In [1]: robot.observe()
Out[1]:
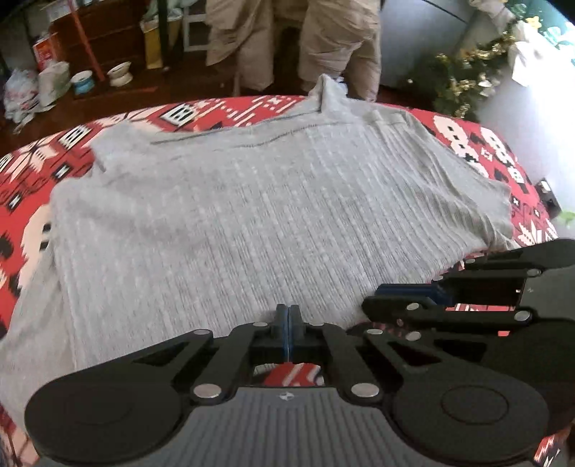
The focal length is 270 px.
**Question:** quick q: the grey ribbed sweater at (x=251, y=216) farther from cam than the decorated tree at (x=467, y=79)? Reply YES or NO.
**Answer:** NO

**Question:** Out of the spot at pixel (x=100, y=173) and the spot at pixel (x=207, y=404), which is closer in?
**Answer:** The spot at pixel (x=207, y=404)

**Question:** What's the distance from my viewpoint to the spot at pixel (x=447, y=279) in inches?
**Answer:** Around 5.5 inches

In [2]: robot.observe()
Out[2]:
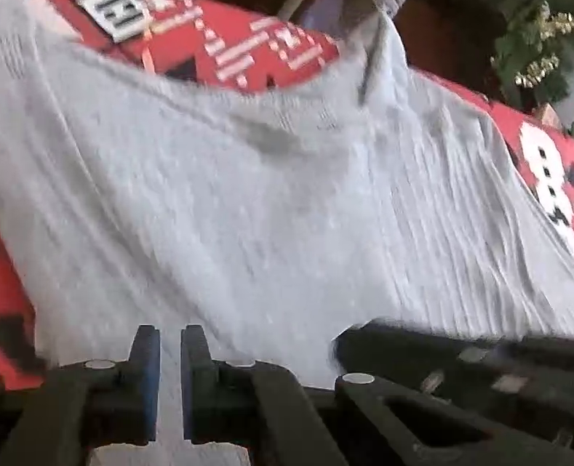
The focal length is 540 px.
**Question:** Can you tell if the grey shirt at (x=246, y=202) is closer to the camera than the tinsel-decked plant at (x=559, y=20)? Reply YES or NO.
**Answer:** YES

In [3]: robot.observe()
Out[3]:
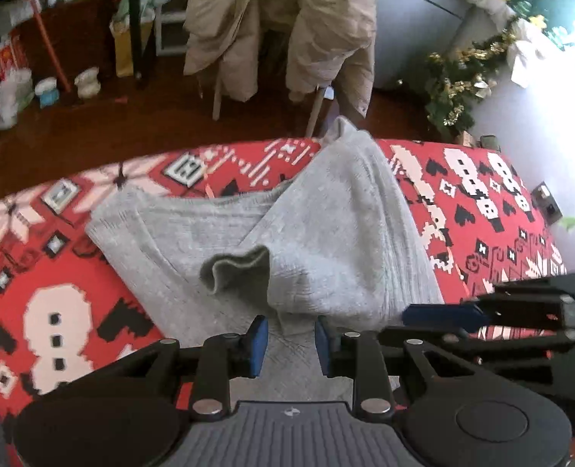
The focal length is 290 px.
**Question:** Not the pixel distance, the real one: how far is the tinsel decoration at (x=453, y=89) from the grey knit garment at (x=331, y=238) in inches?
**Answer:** Around 48.7 inches

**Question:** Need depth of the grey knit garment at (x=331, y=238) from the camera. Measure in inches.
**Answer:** Around 8.5 inches

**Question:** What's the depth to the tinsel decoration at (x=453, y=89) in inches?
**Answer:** Around 39.2 inches

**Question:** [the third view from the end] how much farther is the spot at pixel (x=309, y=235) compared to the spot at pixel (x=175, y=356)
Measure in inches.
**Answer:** Around 4.5 inches

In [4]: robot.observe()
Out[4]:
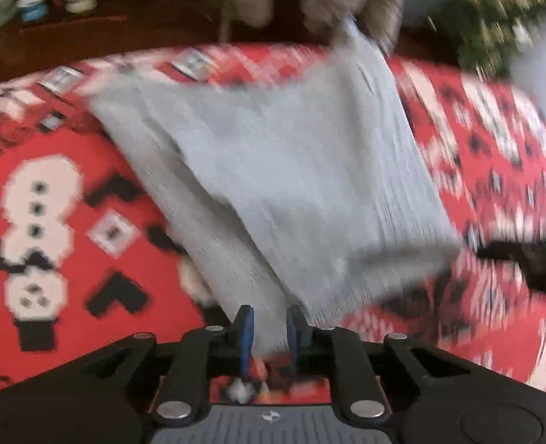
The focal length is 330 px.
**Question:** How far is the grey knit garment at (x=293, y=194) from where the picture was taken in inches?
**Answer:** Around 8.4 inches

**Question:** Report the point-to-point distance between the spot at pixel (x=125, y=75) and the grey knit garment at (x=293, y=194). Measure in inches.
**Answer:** Around 7.5 inches

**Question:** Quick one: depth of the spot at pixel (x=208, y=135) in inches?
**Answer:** Around 8.5 inches

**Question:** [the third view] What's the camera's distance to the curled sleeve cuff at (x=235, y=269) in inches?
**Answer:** Around 6.6 inches

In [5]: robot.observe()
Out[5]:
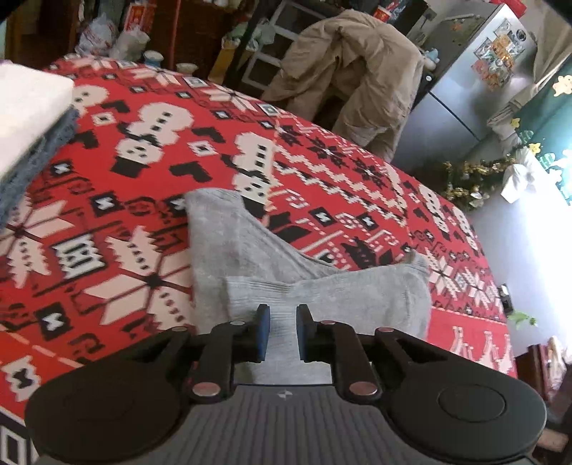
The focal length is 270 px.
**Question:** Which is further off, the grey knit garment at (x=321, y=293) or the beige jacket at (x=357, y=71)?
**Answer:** The beige jacket

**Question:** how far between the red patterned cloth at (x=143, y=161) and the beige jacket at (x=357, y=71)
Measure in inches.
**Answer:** Around 34.4 inches

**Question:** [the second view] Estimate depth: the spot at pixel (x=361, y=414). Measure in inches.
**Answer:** Around 3.4 inches

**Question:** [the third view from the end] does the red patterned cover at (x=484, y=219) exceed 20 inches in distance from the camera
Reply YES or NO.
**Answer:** NO

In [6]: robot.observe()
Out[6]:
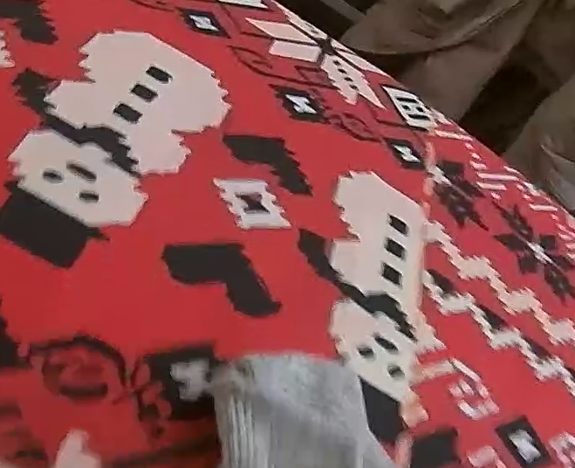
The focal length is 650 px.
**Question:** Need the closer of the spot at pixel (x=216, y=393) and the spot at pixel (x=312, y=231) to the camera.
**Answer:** The spot at pixel (x=216, y=393)

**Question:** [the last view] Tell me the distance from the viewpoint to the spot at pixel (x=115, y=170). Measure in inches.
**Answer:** Around 9.0 inches

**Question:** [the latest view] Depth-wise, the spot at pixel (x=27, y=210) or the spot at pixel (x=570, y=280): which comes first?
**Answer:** The spot at pixel (x=27, y=210)

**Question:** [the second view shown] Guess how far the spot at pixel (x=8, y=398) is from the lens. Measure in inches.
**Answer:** Around 3.2 inches

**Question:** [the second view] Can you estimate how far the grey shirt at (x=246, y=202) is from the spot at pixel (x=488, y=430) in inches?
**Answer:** Around 6.3 inches

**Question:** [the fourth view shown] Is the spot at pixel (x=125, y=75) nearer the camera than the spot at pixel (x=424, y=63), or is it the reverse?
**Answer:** The spot at pixel (x=125, y=75)

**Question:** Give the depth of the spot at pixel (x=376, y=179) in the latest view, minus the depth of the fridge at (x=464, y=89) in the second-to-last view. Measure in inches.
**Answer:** -26.7 inches

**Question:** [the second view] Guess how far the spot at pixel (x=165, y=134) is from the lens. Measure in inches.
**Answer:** Around 8.3 inches

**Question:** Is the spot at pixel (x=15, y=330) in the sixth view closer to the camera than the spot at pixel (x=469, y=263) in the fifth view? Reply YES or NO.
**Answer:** YES

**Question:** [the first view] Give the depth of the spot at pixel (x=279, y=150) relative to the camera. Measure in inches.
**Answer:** Around 8.4 inches

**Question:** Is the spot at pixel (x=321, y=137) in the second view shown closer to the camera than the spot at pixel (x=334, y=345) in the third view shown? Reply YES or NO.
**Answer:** NO

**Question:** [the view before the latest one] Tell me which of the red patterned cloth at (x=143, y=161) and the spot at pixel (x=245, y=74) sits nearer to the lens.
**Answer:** The red patterned cloth at (x=143, y=161)

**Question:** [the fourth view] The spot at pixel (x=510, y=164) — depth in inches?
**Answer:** Around 12.5 inches

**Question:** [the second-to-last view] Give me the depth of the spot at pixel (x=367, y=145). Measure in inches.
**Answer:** Around 39.6 inches

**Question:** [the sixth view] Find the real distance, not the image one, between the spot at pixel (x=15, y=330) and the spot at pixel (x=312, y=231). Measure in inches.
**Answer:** Around 5.2 inches

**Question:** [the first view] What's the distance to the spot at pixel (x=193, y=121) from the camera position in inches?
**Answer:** Around 9.1 inches

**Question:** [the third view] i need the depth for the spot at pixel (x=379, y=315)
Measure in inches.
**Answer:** Around 7.1 inches

